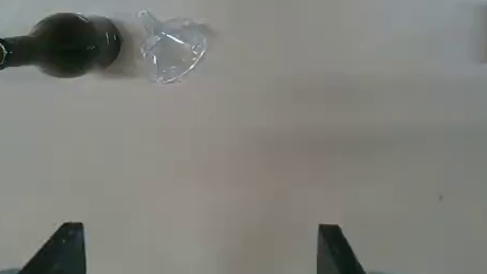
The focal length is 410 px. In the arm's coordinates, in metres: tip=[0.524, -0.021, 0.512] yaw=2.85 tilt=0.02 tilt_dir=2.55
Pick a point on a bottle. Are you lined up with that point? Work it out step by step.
Bottle: at (68, 44)
Going straight down, the gripper lands at: (220, 88)
Gap right in the picture: about -0.181 m
Gap up in the picture: about 0.071 m
Picture right, in the arm's axes = (cos(yaw), sin(yaw)) = (cos(2.85), sin(2.85)) = (-0.958, 0.287)
Picture up, in the arm's axes = (-sin(yaw), cos(yaw)) = (-0.287, -0.958)
Move = gap right * picture right + gap up * picture up = -0.181 * (-0.958, 0.287) + 0.071 * (-0.287, -0.958) = (0.153, -0.120) m
New position = tip + move = (0.524, -0.021) + (0.153, -0.120) = (0.677, -0.141) m
Length of the move = sqrt(0.153^2 + (-0.120)^2) = 0.194 m
Lined up (within 0.02 m)? 0.194 >= 0.02, so no
